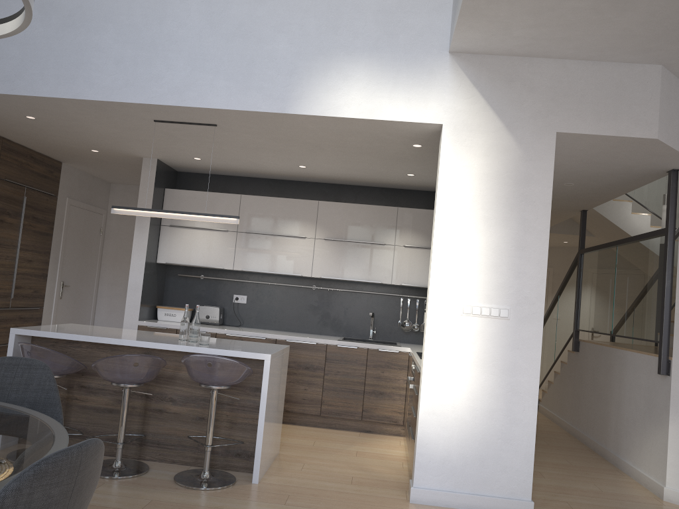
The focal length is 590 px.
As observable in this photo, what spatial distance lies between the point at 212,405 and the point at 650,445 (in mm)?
3428

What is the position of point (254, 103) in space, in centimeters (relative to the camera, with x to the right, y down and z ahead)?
(-59, -105, 408)

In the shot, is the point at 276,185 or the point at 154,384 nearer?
the point at 154,384

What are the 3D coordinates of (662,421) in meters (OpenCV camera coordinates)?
(2.47, 1.27, 4.49)

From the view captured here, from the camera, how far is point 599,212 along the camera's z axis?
7749 millimetres

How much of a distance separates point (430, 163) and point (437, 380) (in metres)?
2.06

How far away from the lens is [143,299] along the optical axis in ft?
19.5

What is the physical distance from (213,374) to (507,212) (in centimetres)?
218

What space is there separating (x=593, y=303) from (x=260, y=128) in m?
3.89

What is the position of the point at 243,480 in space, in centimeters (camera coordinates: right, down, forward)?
(-64, 151, 393)

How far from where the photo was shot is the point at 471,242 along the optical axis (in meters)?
3.89

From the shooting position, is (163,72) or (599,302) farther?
(599,302)

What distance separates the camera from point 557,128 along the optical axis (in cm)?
391

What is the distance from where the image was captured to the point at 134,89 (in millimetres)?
4153

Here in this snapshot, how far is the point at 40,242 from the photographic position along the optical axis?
6.40 m

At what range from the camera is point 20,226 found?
602cm

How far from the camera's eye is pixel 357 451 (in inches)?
194

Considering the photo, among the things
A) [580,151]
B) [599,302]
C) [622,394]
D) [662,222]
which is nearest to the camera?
[580,151]

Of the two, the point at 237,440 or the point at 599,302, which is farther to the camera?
the point at 599,302

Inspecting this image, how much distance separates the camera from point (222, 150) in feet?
17.5

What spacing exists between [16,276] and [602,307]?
5.93 meters

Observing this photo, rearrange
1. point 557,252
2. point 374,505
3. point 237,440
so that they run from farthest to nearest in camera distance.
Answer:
point 557,252 → point 237,440 → point 374,505

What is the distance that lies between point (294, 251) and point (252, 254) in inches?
17.5
